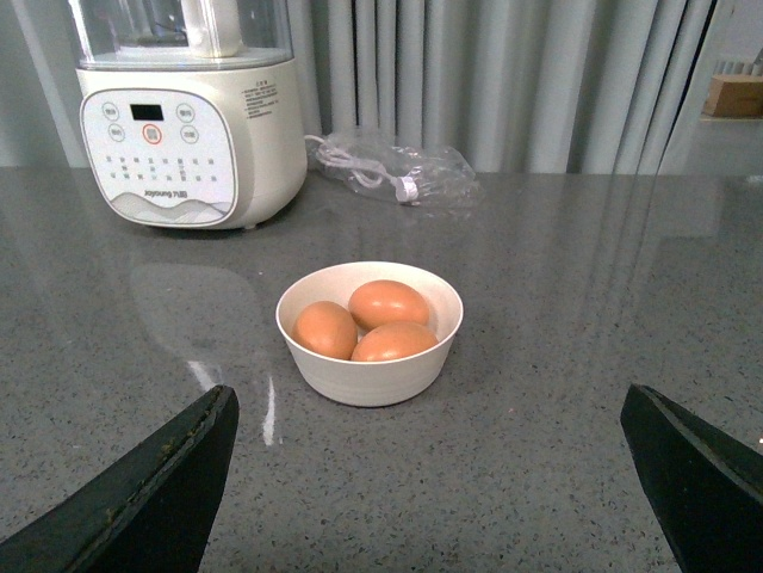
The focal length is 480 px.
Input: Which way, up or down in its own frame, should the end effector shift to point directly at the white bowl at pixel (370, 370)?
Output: You'd move down.
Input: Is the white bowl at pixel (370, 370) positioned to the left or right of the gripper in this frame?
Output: Left.
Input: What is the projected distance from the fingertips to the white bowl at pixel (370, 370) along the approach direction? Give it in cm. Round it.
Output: 13 cm ahead.
